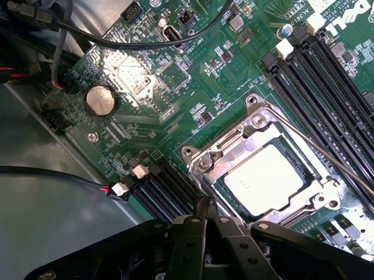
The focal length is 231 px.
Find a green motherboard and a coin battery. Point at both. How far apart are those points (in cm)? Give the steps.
Green motherboard: pixel (147, 76), depth ≈ 15.5 cm
Coin battery: pixel (100, 98), depth ≈ 15.6 cm
Difference across the image ≈ 3.5 cm
Depth difference = 15.6 - 15.5 = 0.1 cm
Straight-line distance = √(difference across the image² + depth difference²) = √(3.5² + 0.1²) = 3.5 cm
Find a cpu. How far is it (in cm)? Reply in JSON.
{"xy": [270, 180], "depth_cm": 15.5}
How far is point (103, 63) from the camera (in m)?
0.156
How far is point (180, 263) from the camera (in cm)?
7.4
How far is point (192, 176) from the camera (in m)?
0.165
